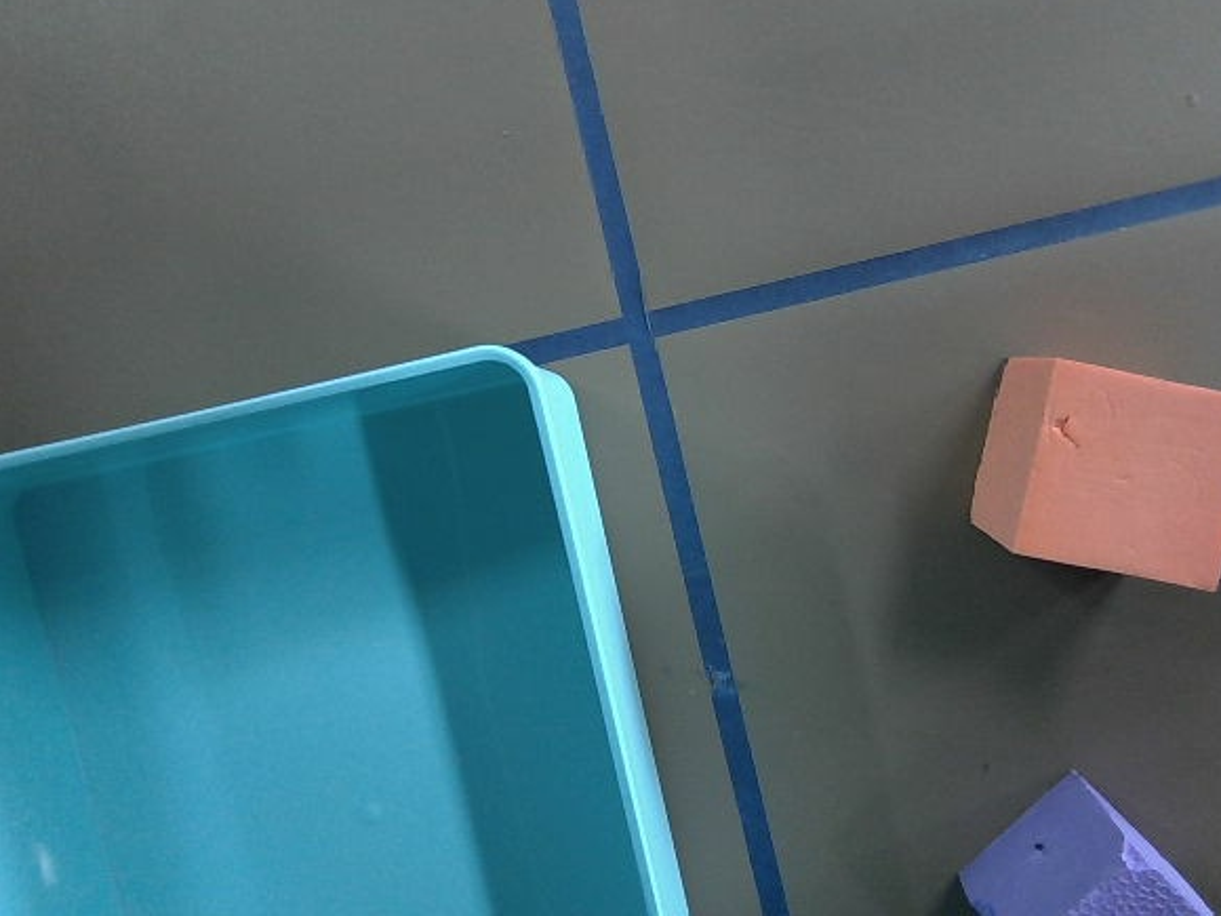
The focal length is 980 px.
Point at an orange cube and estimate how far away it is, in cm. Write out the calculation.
Position in the image: (1114, 468)
Opposite edges: (1093, 566), (1132, 375)
Size in the image = sqrt((1132 - 1093)^2 + (566 - 375)^2) = 195 px
Physical size ≈ 5.9 cm
Distance from the camera = focal length * physical size / size in the image = 980 * 5.9 / 195 = 29.7 cm
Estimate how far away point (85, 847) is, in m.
0.380
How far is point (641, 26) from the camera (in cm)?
35.1
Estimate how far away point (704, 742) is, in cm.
37.0
